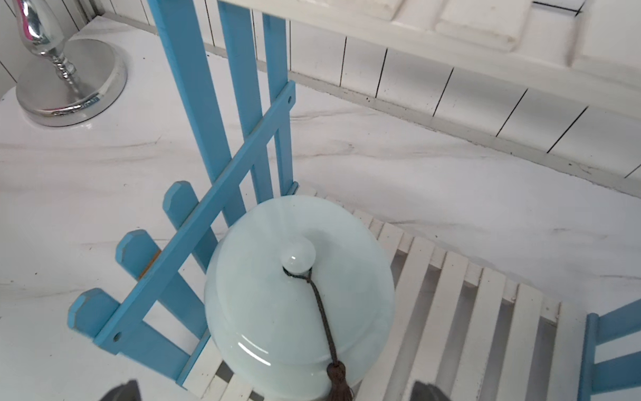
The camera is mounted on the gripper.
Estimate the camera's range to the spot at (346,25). 0.108 meters.
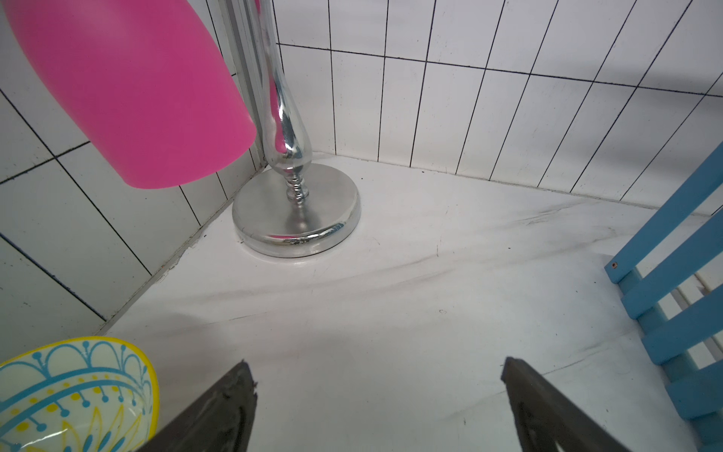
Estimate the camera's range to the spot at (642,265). 0.279 meters.
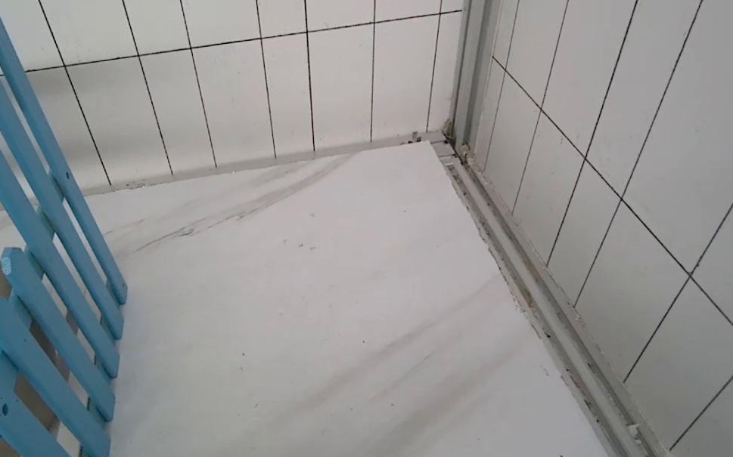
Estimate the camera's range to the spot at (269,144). 0.647 meters.
